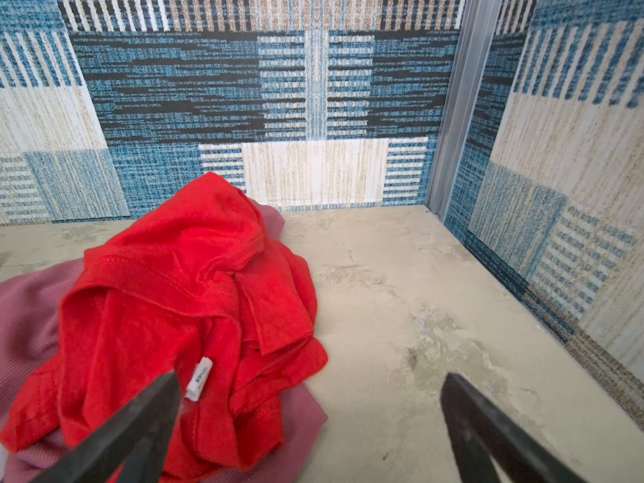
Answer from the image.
* **distance between the surface at x=115, y=273 and the surface at x=182, y=126:** 338 mm
* **depth to the surface at x=15, y=95:** 369 mm
* **distance between the surface at x=15, y=95 and the surface at x=459, y=453:** 620 mm
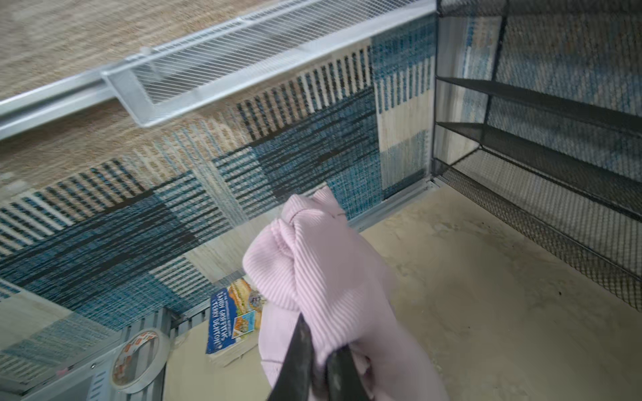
* **distance between the surface at x=216, y=221 and the surface at x=50, y=328:** 354 mm
* **depth to the surface at x=514, y=386:** 278 mm
* **distance between the surface at x=387, y=201 and the surface at x=509, y=280:** 290 mm
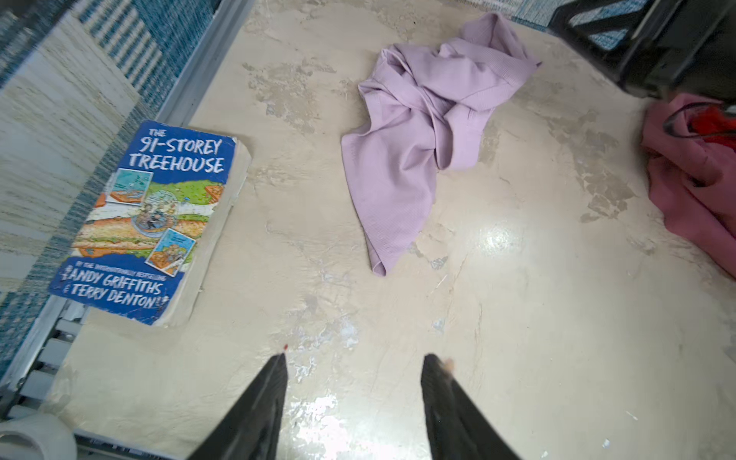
* **distance between the surface at x=511, y=423 and the surface at x=546, y=50:** 563 mm
* **depth to the surface at x=74, y=257:** 260 mm
* **distance between the surface at x=74, y=257 and the surface at x=151, y=155:** 122 mm
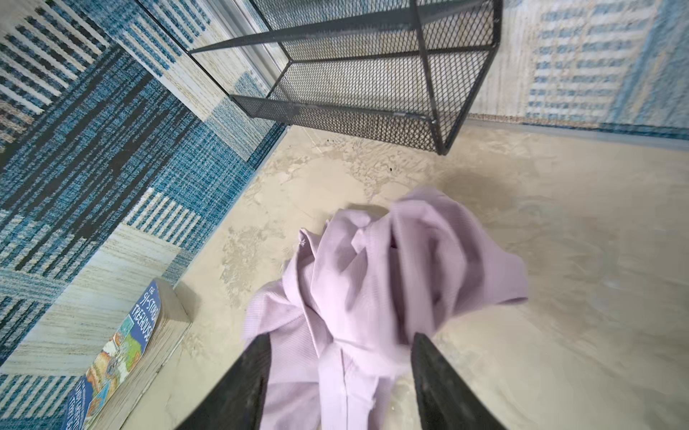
* **distance between the surface at x=407, y=392 and the surface at x=441, y=385:** 175 mm
* **depth to the surface at x=407, y=392:** 208 mm
* **distance between the surface at x=150, y=25 and the surface at x=204, y=17:** 84 mm
